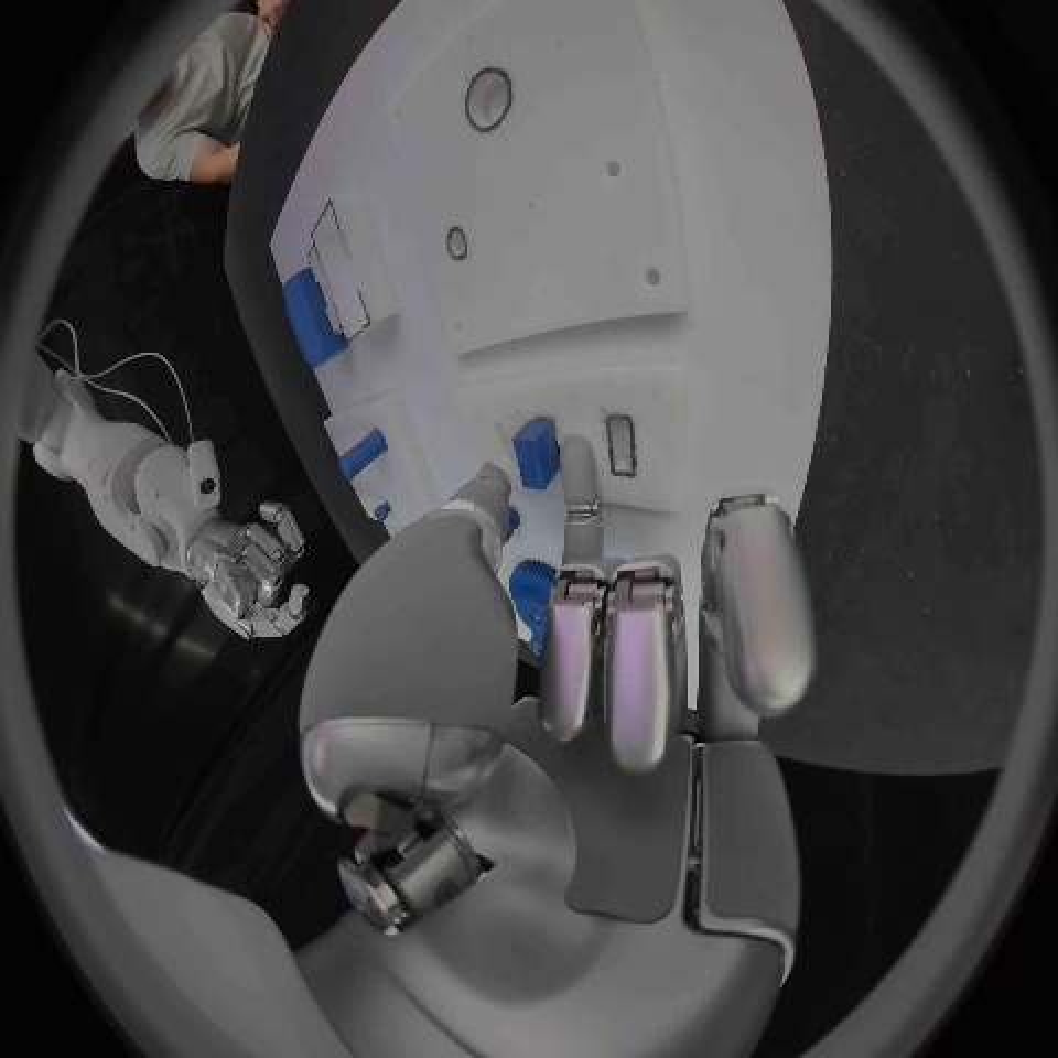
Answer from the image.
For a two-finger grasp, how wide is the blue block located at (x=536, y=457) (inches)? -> 0.8 inches or so.
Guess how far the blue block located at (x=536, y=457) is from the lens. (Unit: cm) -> Roughly 12.1 centimeters from the viewpoint.
